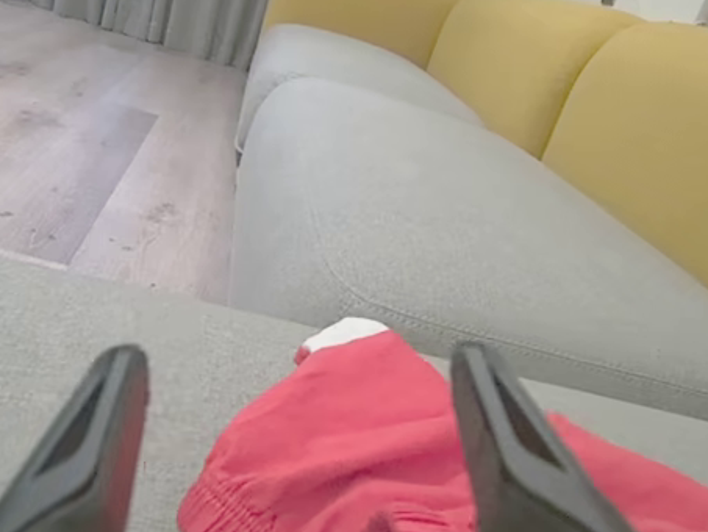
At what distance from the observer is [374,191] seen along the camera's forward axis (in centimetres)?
83.4

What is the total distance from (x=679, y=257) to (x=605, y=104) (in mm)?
474

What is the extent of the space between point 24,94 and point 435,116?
120.5cm

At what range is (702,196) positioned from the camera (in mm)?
1148

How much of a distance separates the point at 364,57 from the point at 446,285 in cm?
169.6

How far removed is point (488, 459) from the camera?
0.289 ft

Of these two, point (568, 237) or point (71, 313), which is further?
point (568, 237)

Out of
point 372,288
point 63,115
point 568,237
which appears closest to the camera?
point 372,288

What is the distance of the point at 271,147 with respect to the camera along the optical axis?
45.81 inches

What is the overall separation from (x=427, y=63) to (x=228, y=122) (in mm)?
765

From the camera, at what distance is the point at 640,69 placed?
1.437m

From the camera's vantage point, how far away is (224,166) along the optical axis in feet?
6.630

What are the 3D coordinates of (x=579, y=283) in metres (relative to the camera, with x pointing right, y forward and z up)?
(0.213, 0.750, -0.018)

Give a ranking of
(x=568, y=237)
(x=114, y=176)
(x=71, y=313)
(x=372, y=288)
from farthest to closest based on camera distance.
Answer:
(x=114, y=176) → (x=568, y=237) → (x=372, y=288) → (x=71, y=313)

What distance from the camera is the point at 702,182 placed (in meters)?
1.158

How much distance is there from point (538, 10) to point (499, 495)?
2.071 m

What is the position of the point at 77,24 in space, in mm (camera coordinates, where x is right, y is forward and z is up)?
(-1215, 3318, 1061)

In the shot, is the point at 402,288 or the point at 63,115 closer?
the point at 402,288

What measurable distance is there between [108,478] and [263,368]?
28.7 centimetres

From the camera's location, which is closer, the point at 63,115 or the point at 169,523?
the point at 169,523

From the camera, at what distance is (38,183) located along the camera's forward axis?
4.914 ft

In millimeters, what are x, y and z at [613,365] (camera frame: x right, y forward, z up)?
(218, 661, -85)

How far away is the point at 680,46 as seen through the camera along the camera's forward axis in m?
1.388
